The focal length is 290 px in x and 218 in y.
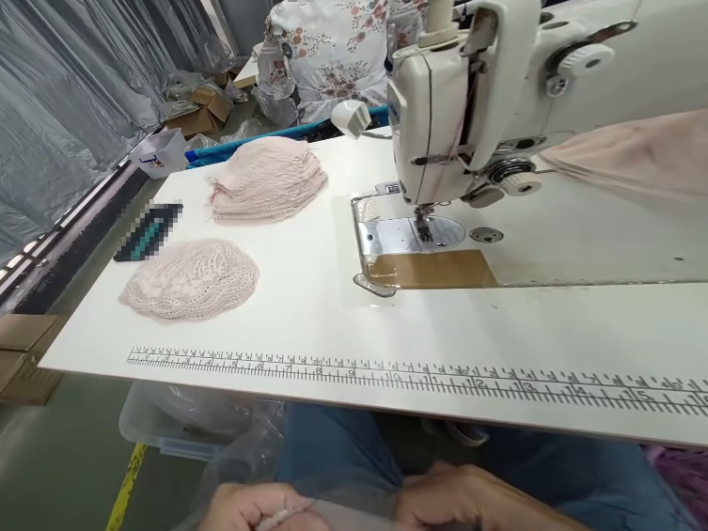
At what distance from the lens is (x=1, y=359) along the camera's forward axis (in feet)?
2.96

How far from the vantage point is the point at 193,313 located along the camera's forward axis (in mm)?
296

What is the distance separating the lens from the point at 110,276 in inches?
13.94

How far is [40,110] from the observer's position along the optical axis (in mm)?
1120

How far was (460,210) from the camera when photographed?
38.4cm

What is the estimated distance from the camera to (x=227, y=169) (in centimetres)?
42.8

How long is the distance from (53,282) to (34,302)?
18.3 centimetres

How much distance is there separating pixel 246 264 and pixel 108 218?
214.9 centimetres

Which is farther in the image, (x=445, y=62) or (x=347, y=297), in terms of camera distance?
(x=347, y=297)

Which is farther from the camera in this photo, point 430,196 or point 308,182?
point 308,182

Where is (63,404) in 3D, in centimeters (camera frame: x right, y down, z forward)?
(-141.4, 98.3, 120.6)

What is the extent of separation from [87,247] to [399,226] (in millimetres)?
2141

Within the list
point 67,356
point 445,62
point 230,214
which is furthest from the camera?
point 230,214

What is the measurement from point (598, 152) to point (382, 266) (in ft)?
0.89

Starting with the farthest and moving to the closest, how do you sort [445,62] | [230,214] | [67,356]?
[230,214], [67,356], [445,62]

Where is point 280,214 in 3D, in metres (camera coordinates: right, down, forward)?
(-0.096, -0.092, 0.399)

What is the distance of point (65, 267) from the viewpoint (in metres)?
1.36

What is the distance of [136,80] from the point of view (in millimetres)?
1893

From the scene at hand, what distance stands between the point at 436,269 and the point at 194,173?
1.379 feet

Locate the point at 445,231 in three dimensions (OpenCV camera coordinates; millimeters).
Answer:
(88, -50, 364)

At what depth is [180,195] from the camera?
452 millimetres

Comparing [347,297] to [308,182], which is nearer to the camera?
[347,297]

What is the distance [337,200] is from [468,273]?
190mm
